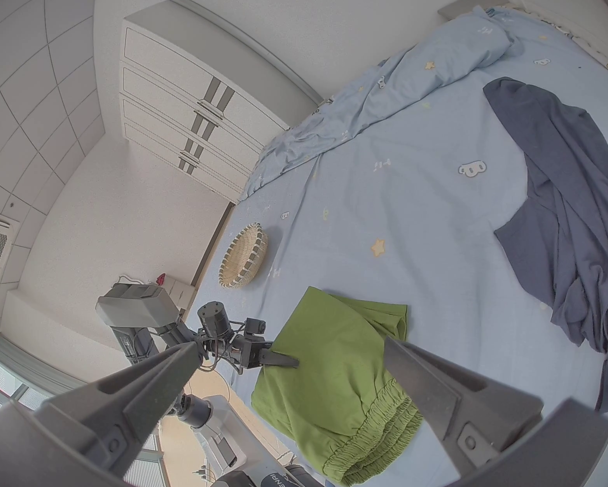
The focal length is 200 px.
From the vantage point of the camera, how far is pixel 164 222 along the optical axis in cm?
303.3

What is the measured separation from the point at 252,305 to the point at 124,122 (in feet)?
8.361

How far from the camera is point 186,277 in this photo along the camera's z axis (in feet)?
10.678

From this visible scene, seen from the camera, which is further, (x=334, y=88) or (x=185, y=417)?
(x=334, y=88)

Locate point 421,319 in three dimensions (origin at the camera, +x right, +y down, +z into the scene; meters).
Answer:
(0.175, 0.110, 0.265)

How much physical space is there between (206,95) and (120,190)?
2.793 meters

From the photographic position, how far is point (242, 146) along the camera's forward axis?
1645 millimetres

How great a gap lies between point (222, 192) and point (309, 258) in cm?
235.5

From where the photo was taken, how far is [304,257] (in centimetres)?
54.6

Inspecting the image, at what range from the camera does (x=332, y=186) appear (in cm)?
61.4

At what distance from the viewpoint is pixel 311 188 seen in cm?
70.8

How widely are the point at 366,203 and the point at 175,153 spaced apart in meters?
2.374

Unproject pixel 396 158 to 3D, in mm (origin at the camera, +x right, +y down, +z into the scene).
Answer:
(232, -209, 459)

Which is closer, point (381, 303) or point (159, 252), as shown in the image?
point (381, 303)

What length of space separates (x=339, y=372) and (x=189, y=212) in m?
3.785

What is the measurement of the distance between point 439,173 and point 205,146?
2.017m

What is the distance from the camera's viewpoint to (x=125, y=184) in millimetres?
2621

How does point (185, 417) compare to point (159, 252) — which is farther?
point (159, 252)

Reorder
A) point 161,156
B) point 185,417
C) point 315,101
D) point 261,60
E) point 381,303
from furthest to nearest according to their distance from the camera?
point 161,156, point 315,101, point 261,60, point 185,417, point 381,303

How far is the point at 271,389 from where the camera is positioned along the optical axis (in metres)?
0.306

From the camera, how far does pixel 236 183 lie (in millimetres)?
2219

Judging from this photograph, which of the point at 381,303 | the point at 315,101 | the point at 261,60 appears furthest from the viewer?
the point at 315,101

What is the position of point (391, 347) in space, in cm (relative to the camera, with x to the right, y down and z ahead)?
(4.2, 4.8, 8.5)
